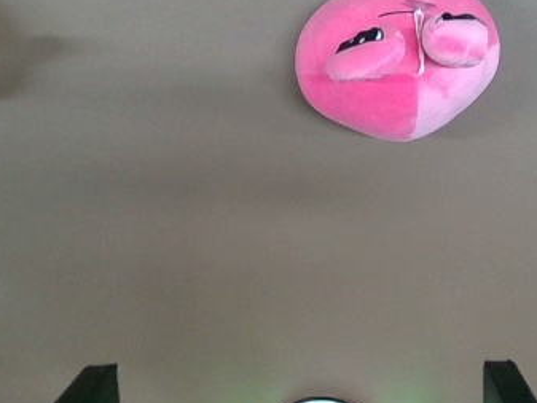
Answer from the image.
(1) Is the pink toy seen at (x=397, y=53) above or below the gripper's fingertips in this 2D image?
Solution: Above
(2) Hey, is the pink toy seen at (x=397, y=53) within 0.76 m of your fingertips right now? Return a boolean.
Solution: True
